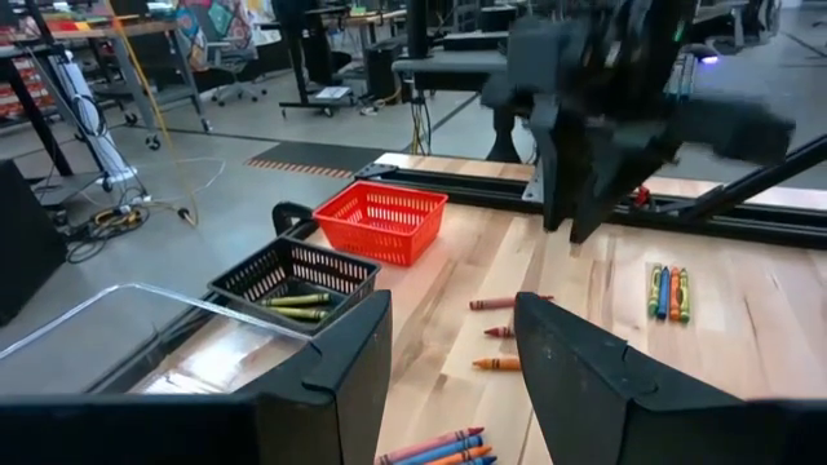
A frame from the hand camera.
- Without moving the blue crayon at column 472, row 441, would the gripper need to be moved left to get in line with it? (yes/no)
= No.
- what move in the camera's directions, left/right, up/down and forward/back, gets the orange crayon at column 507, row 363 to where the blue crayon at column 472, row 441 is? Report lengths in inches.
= left 1.6, down 1.6 and back 2.5
